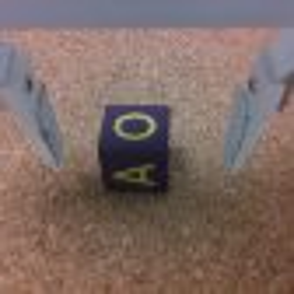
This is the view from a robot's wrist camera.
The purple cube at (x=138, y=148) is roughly 2.9 cm across.
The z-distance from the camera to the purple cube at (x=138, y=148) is 16.0 cm.
